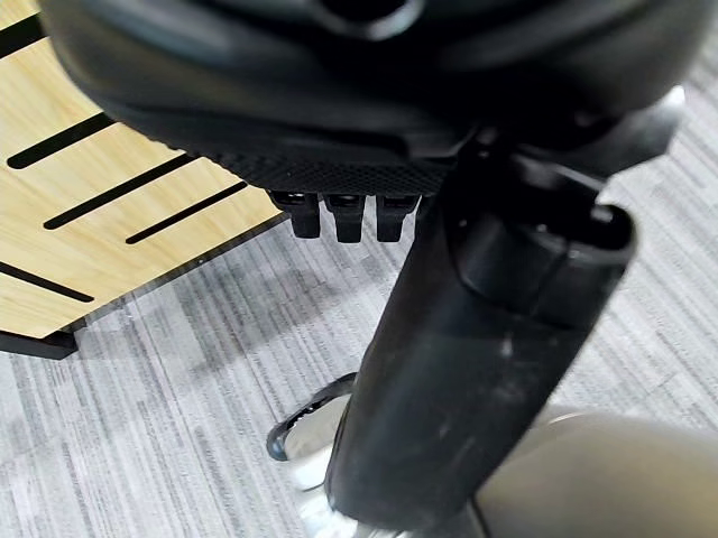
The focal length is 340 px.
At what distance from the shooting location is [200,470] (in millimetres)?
593

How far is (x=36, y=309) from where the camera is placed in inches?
21.32

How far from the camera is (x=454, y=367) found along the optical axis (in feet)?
0.219

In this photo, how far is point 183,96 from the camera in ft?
0.165

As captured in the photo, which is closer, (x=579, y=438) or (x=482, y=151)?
(x=482, y=151)

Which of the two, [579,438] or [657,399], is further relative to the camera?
[657,399]

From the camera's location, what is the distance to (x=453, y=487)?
0.275 ft

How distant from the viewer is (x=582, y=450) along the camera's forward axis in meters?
0.128

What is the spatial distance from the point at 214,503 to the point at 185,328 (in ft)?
1.025

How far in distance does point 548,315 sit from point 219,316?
2.283 feet

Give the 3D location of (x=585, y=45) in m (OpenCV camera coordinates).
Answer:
(0.027, -0.031, 0.043)

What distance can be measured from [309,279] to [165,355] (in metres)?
0.305

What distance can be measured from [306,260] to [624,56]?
2.197 ft

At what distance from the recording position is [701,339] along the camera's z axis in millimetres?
639

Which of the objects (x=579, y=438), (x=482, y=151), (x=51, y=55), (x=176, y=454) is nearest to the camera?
(x=482, y=151)

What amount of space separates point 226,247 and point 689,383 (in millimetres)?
923

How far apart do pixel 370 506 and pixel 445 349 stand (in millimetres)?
59

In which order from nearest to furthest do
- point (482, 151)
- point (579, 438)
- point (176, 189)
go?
1. point (482, 151)
2. point (579, 438)
3. point (176, 189)

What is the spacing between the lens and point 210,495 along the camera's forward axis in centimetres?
58.2

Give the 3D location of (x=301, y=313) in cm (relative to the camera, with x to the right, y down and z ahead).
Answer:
(-14.5, 5.8, 66.1)

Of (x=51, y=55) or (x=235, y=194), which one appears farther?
(x=235, y=194)

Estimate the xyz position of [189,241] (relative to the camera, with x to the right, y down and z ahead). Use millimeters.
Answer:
(-334, -75, 608)

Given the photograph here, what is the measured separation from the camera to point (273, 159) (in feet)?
0.221
